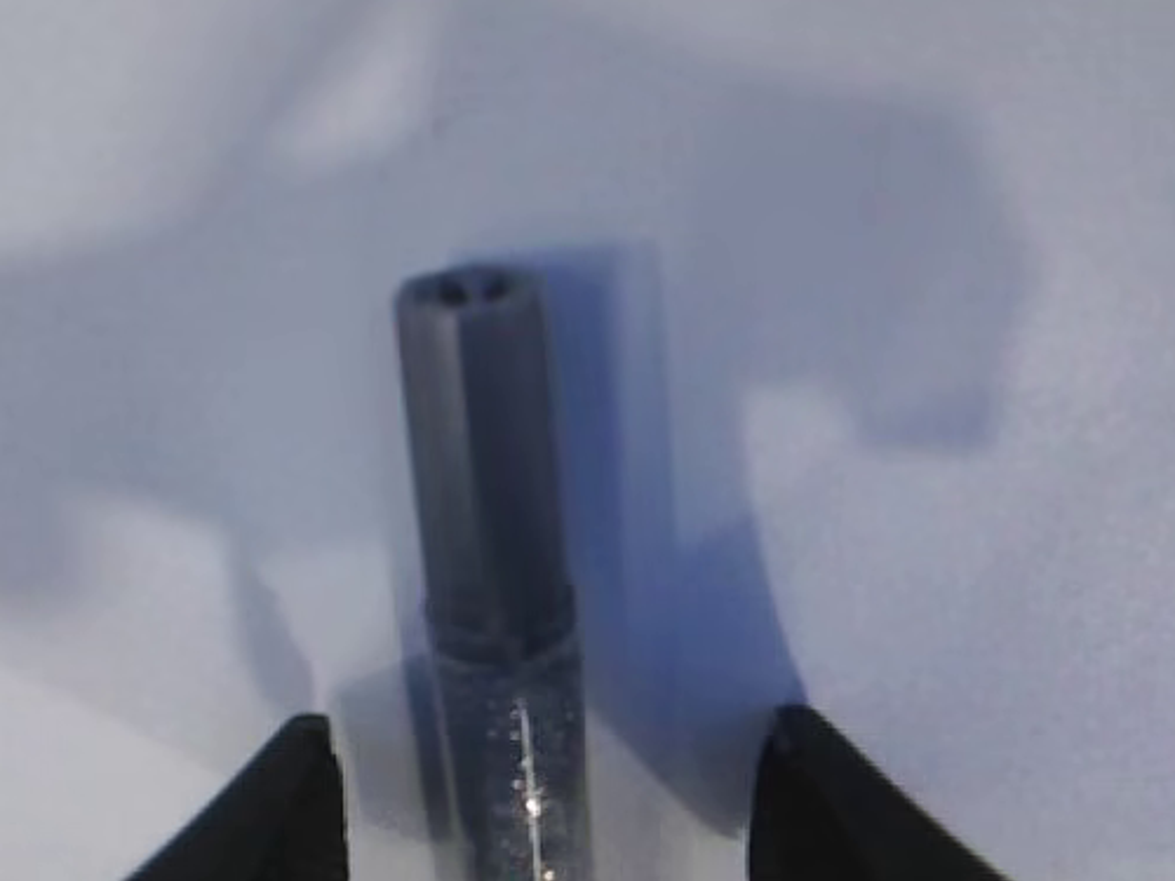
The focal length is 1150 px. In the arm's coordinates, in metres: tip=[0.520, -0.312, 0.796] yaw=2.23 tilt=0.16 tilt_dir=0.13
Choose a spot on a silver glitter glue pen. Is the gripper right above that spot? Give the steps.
Silver glitter glue pen: pixel (471, 325)
Going straight down, the gripper lands at: (541, 744)
Error right in the picture ~ -0.006 m
Error up in the picture ~ 0.050 m
Picture right, in the arm's axes = (cos(yaw), sin(yaw)) = (cos(2.23), sin(2.23)) = (-0.612, 0.790)
Picture up, in the arm's axes = (-sin(yaw), cos(yaw)) = (-0.790, -0.612)
Move = error right * picture right + error up * picture up = -0.006 * (-0.612, 0.790) + 0.050 * (-0.790, -0.612) = (-0.036, -0.035) m
Goal = tip + move = (0.520, -0.312) + (-0.036, -0.035) = (0.484, -0.347) m
Length of the move = sqrt((-0.036)**2 + (-0.035)**2) = 0.050 m
Lined up (within 0.02 m)? 0.050 >= 0.02, so no
